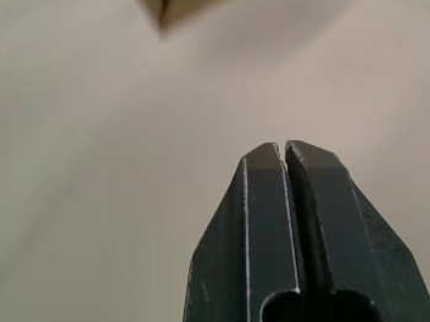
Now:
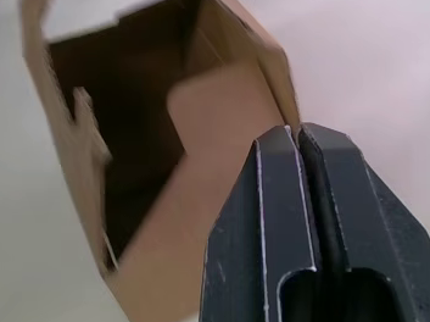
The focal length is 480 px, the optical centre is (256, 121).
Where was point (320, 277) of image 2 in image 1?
on the gripper
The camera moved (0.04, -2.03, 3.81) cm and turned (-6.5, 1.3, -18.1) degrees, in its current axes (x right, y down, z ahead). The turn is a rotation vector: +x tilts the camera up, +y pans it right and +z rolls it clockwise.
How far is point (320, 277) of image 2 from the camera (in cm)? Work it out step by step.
Same point in image 1: it moves with the camera, so can't triangulate
Estimated depth ≈ 6.0 cm
